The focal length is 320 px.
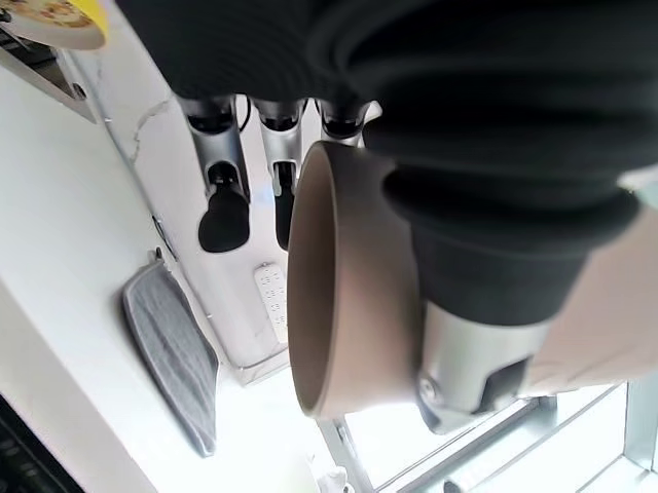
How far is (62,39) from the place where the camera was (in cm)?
40.8

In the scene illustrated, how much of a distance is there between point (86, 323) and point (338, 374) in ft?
0.859

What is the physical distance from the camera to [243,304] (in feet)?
2.673

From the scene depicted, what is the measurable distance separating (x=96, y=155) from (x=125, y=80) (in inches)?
9.84

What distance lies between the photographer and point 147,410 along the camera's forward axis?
0.955ft

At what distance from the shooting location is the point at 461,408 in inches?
3.26

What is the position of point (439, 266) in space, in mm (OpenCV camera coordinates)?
(22, 1, 66)

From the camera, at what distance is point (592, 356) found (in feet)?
0.333

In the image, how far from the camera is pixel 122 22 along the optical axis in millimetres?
614

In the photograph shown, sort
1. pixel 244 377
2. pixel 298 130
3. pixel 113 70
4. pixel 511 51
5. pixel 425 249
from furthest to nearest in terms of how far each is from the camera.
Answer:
1. pixel 244 377
2. pixel 113 70
3. pixel 298 130
4. pixel 425 249
5. pixel 511 51

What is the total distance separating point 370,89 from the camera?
0.199 ft

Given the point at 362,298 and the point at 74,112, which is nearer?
the point at 362,298

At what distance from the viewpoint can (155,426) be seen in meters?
0.293

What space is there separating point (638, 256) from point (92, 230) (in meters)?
0.440

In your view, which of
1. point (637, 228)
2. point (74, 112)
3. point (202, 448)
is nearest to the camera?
point (637, 228)

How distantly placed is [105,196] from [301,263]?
1.412 ft

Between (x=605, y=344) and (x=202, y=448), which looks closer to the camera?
(x=605, y=344)

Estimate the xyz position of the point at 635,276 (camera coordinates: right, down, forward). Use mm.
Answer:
(93, 4, 96)

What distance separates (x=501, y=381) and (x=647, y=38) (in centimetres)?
7.0

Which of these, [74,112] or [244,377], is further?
[244,377]

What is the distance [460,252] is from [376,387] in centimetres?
4.9

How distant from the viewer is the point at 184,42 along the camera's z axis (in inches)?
2.62

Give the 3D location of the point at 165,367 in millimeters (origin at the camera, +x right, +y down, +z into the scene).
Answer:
(-186, 116, 356)
